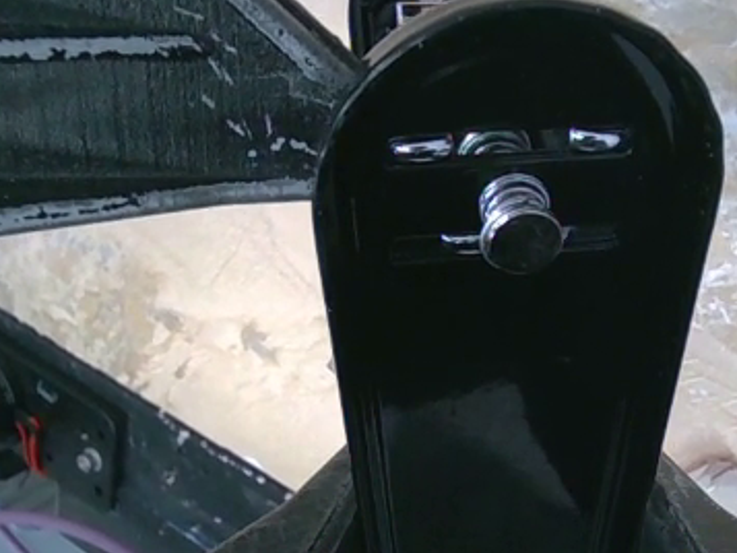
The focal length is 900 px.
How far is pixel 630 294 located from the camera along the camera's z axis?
0.272ft

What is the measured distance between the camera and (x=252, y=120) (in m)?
0.14

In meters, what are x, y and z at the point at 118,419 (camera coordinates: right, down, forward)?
(-0.131, 0.078, 0.502)

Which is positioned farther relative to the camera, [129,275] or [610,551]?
[129,275]

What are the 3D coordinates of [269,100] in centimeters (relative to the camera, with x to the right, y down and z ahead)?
(-1.4, -2.6, 13.9)

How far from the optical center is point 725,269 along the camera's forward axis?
0.28m

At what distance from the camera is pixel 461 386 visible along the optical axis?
0.292 feet

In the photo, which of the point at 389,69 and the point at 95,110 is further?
the point at 95,110

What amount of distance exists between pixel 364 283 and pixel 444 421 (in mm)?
19

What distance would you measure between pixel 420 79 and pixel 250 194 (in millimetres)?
76

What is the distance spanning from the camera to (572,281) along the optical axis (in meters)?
0.08

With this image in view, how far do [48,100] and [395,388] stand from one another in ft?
0.24

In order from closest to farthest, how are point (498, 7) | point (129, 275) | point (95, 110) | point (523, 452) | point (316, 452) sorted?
1. point (498, 7)
2. point (523, 452)
3. point (95, 110)
4. point (316, 452)
5. point (129, 275)

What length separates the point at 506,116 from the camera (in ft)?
0.24

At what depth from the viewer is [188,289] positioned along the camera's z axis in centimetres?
44.6

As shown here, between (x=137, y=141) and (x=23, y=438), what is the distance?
1.507ft

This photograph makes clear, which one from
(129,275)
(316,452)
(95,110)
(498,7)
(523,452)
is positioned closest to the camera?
(498,7)

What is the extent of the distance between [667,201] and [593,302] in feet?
0.04

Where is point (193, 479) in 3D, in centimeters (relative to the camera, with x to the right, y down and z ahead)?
(-9.0, 10.7, 48.4)

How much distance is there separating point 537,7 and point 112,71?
0.08 meters

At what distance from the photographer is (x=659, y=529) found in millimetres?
96

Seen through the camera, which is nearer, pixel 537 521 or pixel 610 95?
pixel 610 95

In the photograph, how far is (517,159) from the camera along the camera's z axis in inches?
2.97
